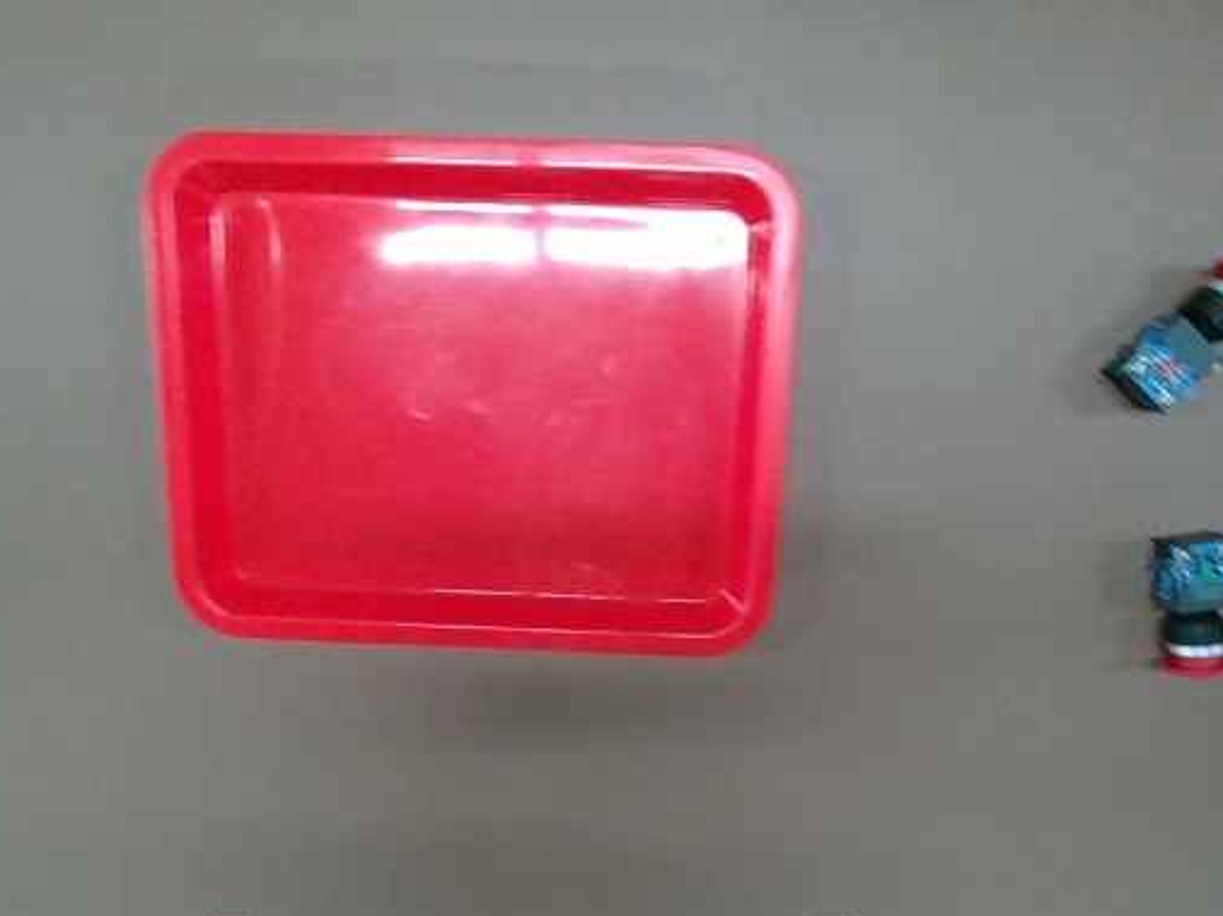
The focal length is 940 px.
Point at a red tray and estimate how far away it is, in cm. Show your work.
Pixel: (474, 375)
Edge pixels: (161, 382), (787, 403)
Apparent span = √((787 - 161)² + (403 - 382)²) = 626 px
Actual span ≈ 33.2 cm
Distance from the camera = focal length · actual span / apparent span = 940 · 33.2 / 626 = 49.9 cm
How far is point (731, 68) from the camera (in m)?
0.477
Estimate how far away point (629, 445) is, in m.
0.523
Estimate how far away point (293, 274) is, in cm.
50.4
